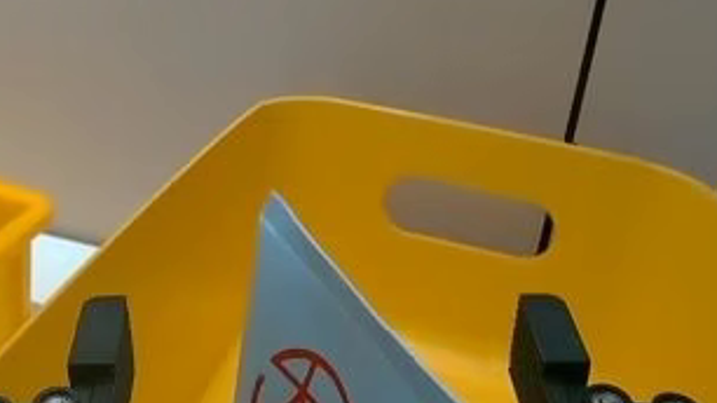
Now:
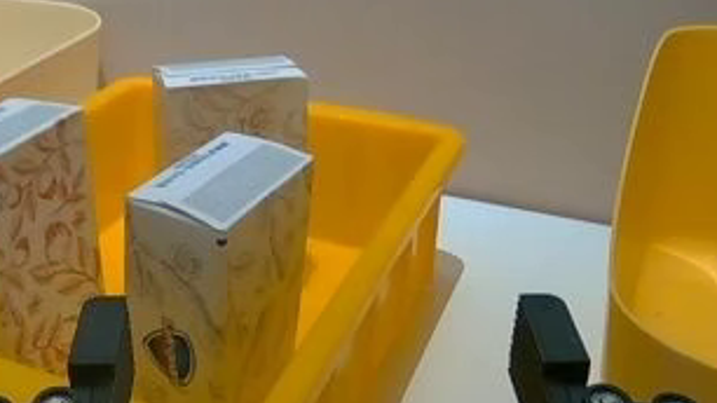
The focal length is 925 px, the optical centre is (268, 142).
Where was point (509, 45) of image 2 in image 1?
[142, 101]
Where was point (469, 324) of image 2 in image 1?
hidden
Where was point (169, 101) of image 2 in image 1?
out of view
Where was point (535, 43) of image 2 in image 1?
[165, 100]
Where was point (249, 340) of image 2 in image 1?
out of view
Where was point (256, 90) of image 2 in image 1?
out of view
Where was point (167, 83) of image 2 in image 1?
out of view
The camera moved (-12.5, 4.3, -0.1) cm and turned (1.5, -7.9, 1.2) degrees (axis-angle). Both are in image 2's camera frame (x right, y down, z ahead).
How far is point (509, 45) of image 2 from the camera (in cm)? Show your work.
Same point in image 1: (142, 101)
Lens distortion: small
With the camera's turn undone = (142, 101) rotated by (-1.5, 7.9, -1.2) degrees = (270, 127)
Parallax in x = 270 − 509 = -239 px
Pixels from centre = 270 − 268 = 2 px
Depth = (focal length × move right − pixels from centre × move ahead) ÷ parallax = (925 × (-12.5) − 2 × (-0.1)) ÷ (-239) = (-11562.5 − (-0.2)) ÷ (-239) = -11562.3 ÷ (-239) = 48.4 cm
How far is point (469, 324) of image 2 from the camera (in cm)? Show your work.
Same point in image 1: hidden, so can't triangulate
Depth ≈ 40.2 cm
